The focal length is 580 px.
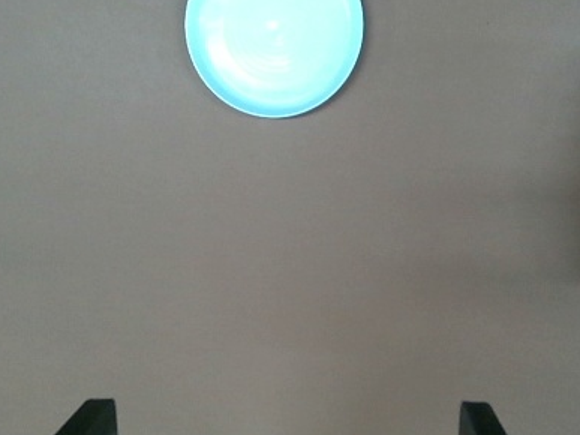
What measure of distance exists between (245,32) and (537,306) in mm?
439

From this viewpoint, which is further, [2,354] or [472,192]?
[2,354]

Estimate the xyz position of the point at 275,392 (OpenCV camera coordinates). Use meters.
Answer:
(-0.017, 0.207, 0.692)

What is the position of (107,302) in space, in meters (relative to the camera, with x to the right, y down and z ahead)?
(-0.214, 0.099, 0.695)

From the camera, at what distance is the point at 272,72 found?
2.027 feet

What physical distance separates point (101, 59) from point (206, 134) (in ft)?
0.458

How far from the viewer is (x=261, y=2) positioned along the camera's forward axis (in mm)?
604

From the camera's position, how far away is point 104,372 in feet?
2.338

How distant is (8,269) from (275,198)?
1.083 ft

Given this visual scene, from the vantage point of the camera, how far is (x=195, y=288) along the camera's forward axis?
2.228 feet

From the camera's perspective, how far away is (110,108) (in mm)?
652

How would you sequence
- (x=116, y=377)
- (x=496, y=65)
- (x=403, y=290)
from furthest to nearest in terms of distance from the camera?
(x=116, y=377)
(x=403, y=290)
(x=496, y=65)

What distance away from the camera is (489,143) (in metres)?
0.610

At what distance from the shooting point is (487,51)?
1.946 feet

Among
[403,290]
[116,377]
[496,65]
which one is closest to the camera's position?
[496,65]

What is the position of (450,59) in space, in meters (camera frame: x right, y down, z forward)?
(0.169, -0.166, 0.599)

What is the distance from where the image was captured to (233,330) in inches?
26.91

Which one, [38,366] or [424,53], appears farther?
[38,366]

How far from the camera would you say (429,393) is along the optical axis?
67.0cm

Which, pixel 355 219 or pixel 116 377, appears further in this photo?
pixel 116 377

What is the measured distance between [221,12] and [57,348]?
438mm

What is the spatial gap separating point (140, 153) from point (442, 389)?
438 mm

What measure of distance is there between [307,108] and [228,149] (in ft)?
0.331
